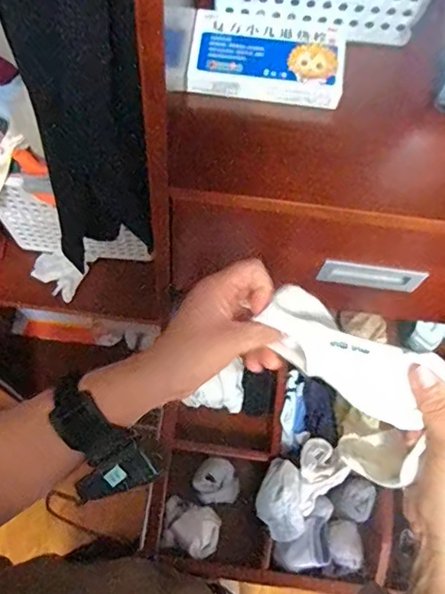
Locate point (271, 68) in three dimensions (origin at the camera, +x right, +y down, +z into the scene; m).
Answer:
(0.044, -0.214, 0.530)

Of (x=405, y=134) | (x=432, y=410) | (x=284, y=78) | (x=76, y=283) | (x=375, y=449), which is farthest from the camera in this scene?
(x=76, y=283)

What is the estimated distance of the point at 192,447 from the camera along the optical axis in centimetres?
62.5

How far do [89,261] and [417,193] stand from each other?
0.466 metres

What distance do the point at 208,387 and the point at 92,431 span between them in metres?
0.291

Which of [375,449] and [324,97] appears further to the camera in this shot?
[324,97]

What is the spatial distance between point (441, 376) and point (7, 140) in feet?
1.763

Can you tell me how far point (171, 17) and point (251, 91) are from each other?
10.6 cm

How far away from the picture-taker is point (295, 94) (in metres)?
0.527

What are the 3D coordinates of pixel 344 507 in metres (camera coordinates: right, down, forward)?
(0.145, 0.254, 0.606)

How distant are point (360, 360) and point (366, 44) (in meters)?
0.364

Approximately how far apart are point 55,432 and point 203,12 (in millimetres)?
424

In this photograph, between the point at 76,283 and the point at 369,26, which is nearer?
the point at 369,26

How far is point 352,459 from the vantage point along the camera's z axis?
0.391 m

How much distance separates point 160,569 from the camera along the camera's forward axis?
1.386ft

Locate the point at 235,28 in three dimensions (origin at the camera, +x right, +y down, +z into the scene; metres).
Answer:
(0.010, -0.256, 0.541)

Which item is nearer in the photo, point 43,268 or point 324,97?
point 324,97

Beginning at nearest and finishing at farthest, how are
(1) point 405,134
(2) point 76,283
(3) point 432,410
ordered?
(3) point 432,410, (1) point 405,134, (2) point 76,283

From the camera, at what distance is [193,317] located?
0.373m

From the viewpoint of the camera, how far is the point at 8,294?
815 mm

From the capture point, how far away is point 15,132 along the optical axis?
608 millimetres

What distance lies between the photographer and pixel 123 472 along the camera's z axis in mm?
368

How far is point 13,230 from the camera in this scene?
0.751m
